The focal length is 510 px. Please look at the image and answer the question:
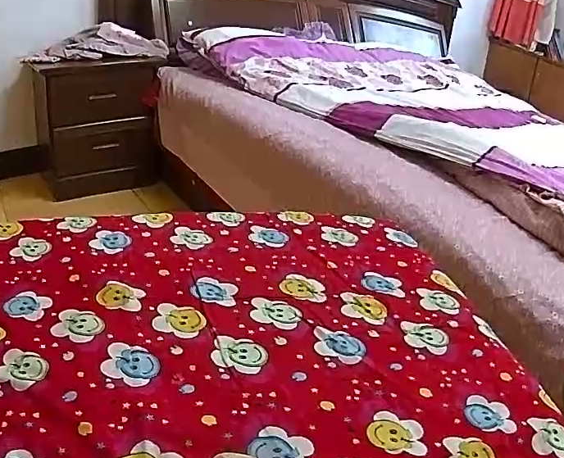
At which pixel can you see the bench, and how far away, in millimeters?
[34, 396], 265 millimeters

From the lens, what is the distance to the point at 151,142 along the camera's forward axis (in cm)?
185.3

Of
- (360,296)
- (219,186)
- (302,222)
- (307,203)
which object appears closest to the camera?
(360,296)

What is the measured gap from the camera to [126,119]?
1.77 m

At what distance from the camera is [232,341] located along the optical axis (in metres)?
0.34

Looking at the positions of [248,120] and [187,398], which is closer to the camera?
[187,398]

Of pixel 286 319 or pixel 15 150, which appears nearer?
pixel 286 319

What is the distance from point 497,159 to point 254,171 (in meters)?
0.61

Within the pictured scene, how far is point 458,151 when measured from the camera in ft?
3.53

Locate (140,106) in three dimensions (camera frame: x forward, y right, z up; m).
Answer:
(1.777, -0.501, 0.469)

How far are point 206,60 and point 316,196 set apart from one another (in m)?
0.88

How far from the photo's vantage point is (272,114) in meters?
1.36

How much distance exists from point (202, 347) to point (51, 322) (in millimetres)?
113

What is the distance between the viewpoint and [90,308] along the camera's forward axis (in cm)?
35.0

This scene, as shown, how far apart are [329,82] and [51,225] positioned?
1382 mm

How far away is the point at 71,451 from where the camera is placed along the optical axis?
0.23 m

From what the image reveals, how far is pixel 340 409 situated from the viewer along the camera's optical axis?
0.29 m

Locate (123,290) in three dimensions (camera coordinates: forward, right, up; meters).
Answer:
(0.371, -0.121, -0.045)
